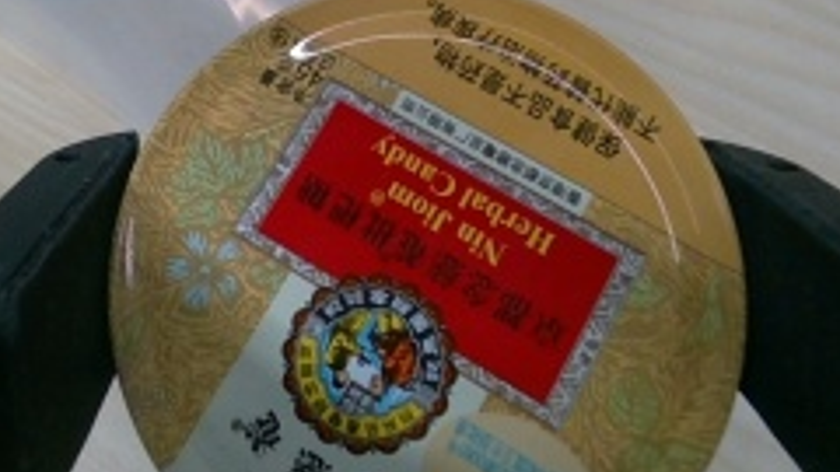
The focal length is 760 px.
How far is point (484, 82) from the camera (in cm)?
8.2
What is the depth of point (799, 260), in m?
0.076
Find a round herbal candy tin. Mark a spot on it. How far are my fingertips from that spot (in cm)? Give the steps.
Where the fingertips would meet: pixel (394, 180), depth ≈ 11.2 cm
Round herbal candy tin: pixel (425, 291), depth ≈ 7.8 cm
Forward = object depth − fingertip depth = 7.8 − 11.2 = -3.4 cm
Right of the fingertips ≈ 0.0 cm
Down from the fingertips ≈ 0.9 cm
Straight-line distance = √(forward² + right² + down²) = √((-3.4)² + 0.0² + 0.9²) = 3.5 cm
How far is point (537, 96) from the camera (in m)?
0.082
